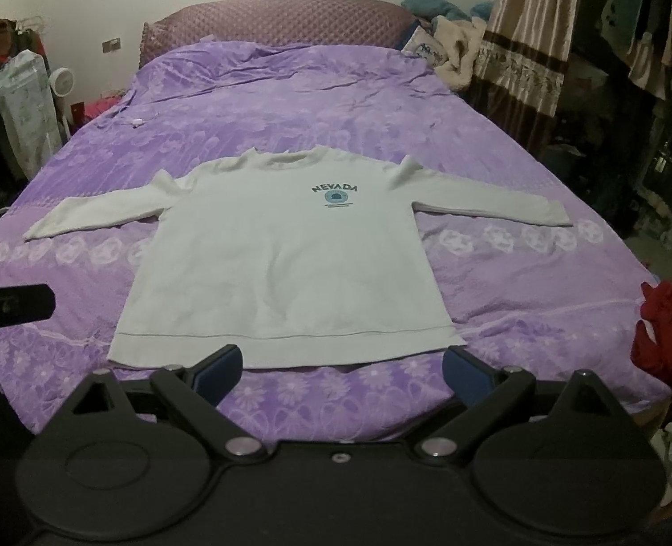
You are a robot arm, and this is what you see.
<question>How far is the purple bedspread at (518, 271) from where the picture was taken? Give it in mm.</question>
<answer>About 525 millimeters</answer>
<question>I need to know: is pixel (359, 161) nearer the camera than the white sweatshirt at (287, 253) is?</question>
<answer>Nope</answer>
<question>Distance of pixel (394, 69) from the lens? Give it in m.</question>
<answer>About 1.51 meters</answer>
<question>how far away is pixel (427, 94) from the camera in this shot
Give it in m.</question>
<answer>About 1.34 meters</answer>
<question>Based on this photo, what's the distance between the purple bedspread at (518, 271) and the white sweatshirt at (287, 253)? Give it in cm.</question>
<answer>About 40 centimeters</answer>
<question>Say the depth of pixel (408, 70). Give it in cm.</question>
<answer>About 152 centimeters</answer>
